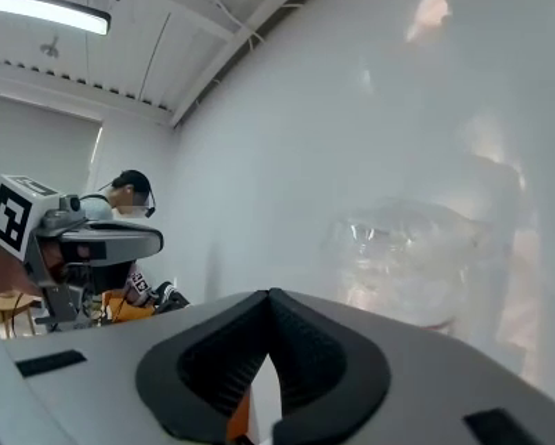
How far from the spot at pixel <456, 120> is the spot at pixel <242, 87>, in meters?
1.181 m
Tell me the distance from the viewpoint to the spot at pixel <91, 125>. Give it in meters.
1.860 m
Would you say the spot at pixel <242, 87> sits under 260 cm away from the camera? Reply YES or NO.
YES
